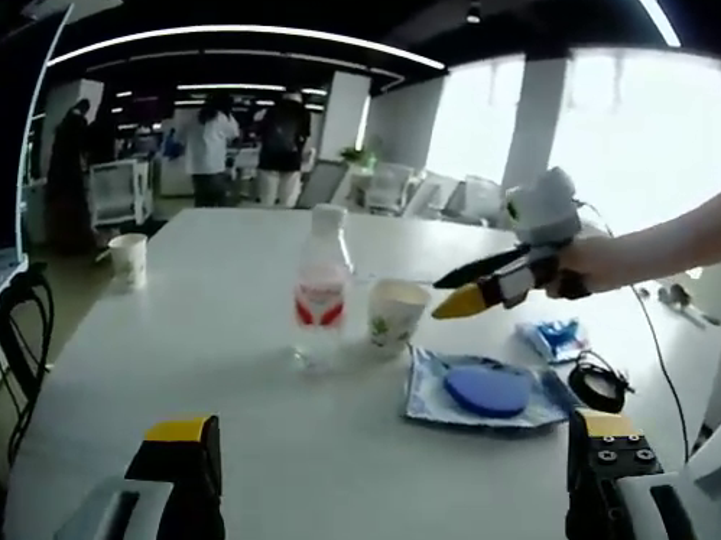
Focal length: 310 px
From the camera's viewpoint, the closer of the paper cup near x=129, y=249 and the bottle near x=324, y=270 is the bottle.
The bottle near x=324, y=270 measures 0.05 meters across.
